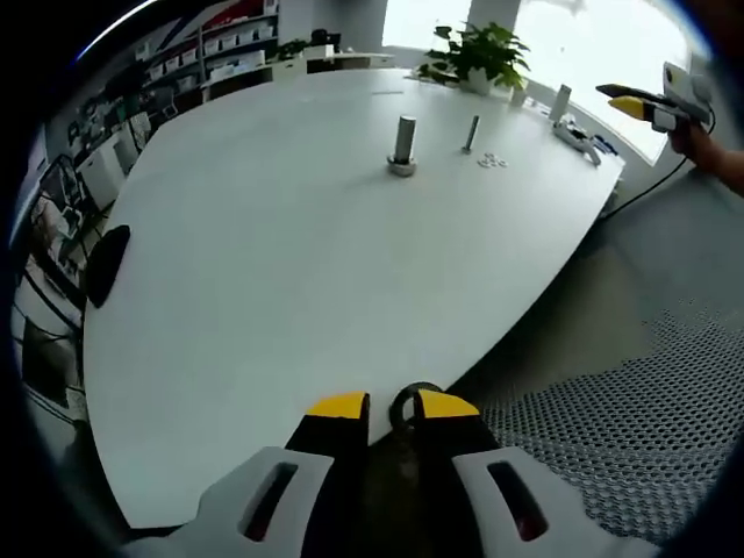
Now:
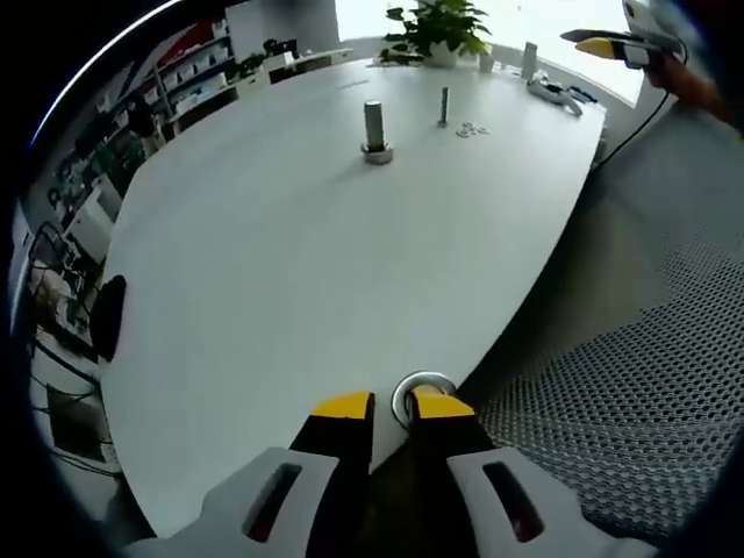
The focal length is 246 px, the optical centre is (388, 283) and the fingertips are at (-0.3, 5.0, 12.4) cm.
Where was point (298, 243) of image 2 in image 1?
[311, 235]
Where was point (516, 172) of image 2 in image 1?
[527, 210]
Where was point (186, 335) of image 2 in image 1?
[183, 299]
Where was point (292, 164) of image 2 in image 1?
[317, 158]
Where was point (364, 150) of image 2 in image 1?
[389, 160]
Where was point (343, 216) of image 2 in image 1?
[359, 219]
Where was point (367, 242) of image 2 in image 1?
[378, 247]
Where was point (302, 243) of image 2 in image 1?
[316, 236]
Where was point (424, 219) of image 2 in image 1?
[435, 237]
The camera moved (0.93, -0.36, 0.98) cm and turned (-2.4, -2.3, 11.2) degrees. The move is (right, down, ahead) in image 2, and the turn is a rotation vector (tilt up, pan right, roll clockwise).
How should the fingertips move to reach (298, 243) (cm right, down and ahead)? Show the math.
Same point in image 1: (311, 235)
Lens distortion: too large to triangulate
Estimated depth ≈ 18.5 cm
Right of the camera ≈ -7.2 cm
Down from the camera ≈ -3.2 cm
Offset = (right, down, depth) - fingertips = (-7.2, -3.2, 18.5) - (-0.3, 5.0, 12.4) = (-6.9, -8.2, 6.1) cm
Would closing now pinch that exact spot? no
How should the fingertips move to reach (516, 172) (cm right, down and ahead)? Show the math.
Same point in image 1: (527, 210)
Lens distortion: too large to triangulate
Estimated depth ≈ 23.1 cm
Right of the camera ≈ 14.5 cm
Down from the camera ≈ -12.5 cm
Offset = (right, down, depth) - fingertips = (14.5, -12.5, 23.1) - (-0.3, 5.0, 12.4) = (14.8, -17.5, 10.7) cm
Would closing now pinch that exact spot? no
